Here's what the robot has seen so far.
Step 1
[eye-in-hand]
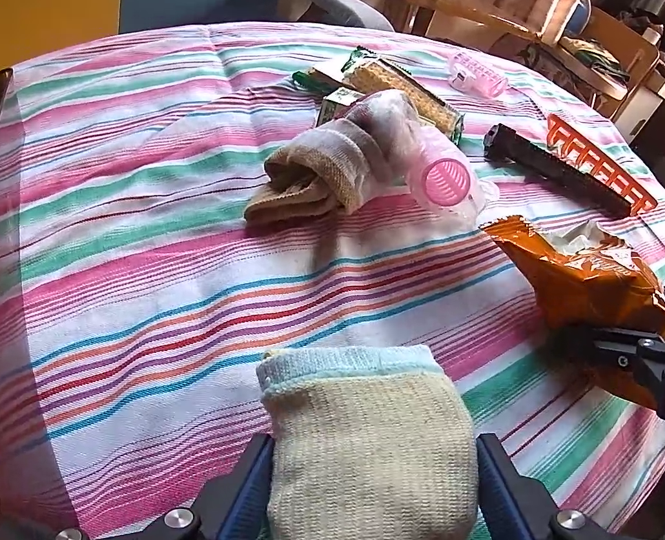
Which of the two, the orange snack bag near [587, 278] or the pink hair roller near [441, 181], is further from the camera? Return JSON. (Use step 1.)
{"answer": "pink hair roller"}
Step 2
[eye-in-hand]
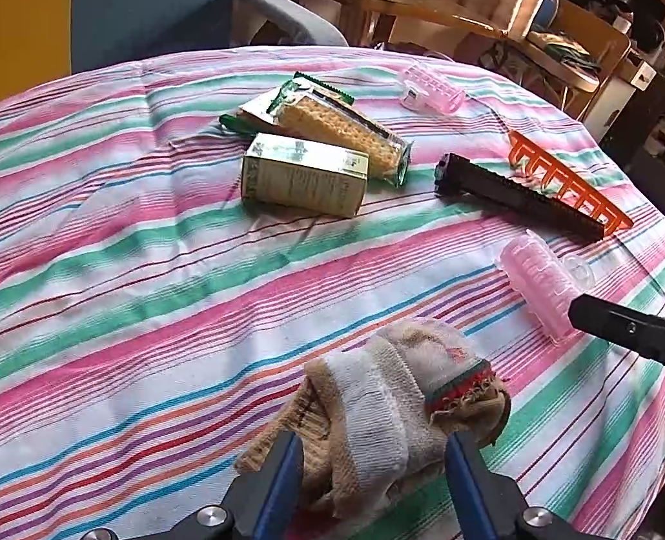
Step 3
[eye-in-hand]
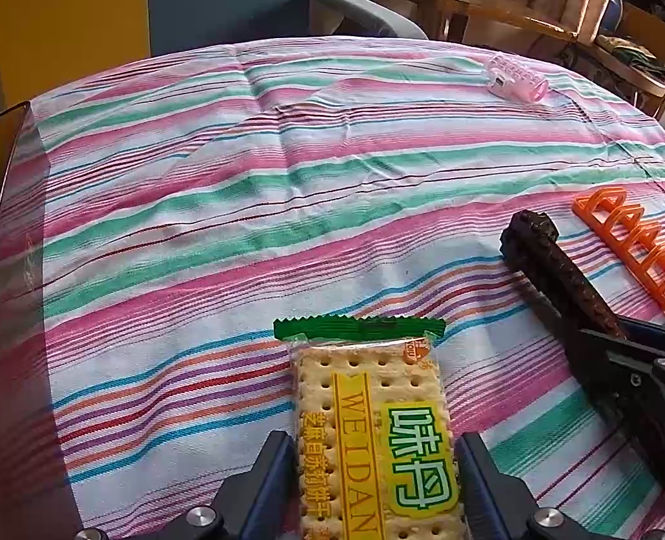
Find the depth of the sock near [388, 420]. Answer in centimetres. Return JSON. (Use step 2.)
{"answer_cm": 11.4}
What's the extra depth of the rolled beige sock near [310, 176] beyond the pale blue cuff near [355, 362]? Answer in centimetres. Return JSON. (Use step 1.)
{"answer_cm": 7.4}
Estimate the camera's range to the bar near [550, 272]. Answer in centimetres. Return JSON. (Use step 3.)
{"answer_cm": 15.9}
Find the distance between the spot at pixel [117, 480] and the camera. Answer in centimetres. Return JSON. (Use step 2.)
{"answer_cm": 12.2}
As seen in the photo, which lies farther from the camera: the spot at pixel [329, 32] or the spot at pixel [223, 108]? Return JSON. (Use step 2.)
{"answer": "spot at pixel [329, 32]"}
